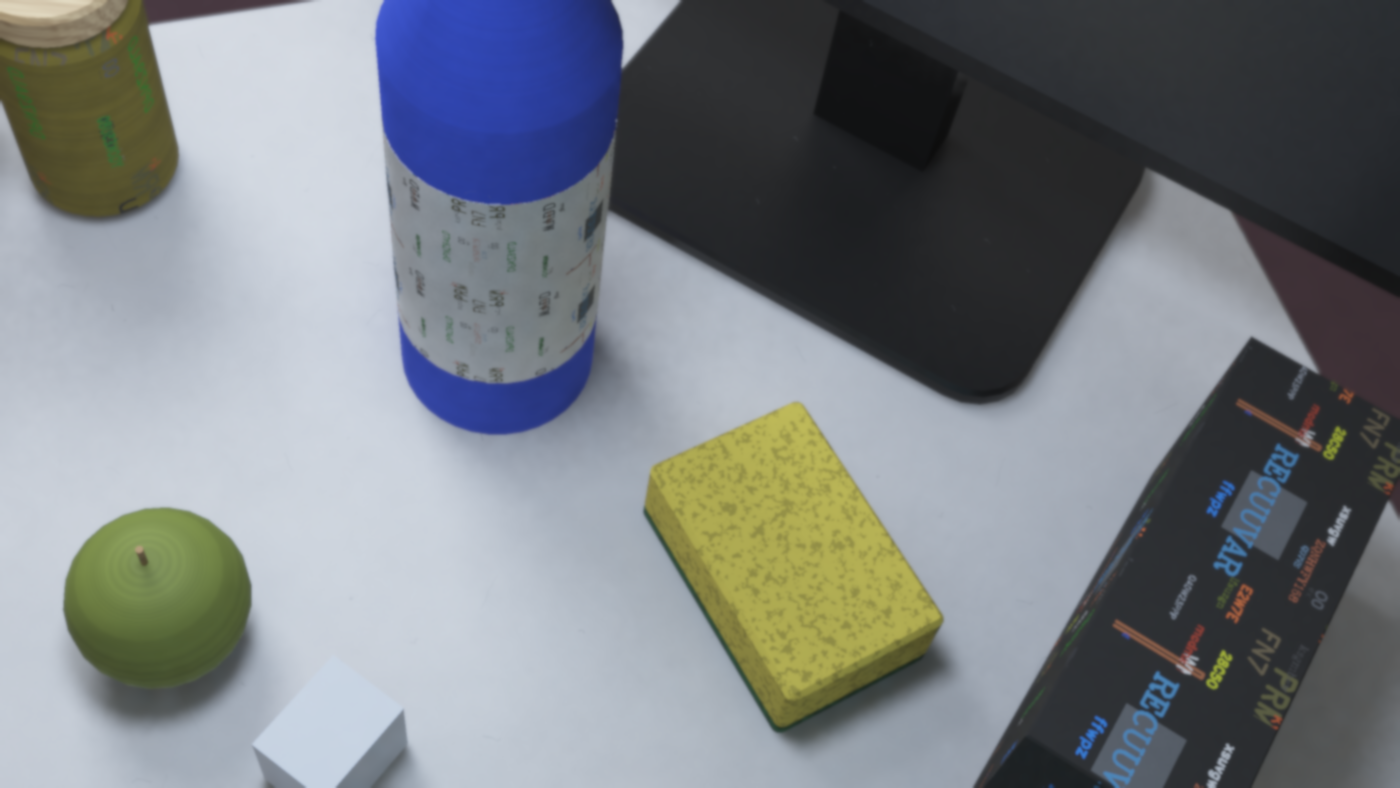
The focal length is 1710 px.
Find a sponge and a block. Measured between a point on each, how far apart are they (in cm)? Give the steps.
Sponge: at (789, 565), depth ≈ 61.1 cm
Block: at (332, 733), depth ≈ 56.4 cm
Offset in the image plane ≈ 16.1 cm
Depth offset = 61.1 − 56.4 = 4.7 cm
Total distance = √(offset in the image plane² + depth offset²) = √(16.1² + 4.7²) = 16.8 cm
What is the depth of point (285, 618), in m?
0.62
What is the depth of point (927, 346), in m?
0.70
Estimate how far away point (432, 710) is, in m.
0.61
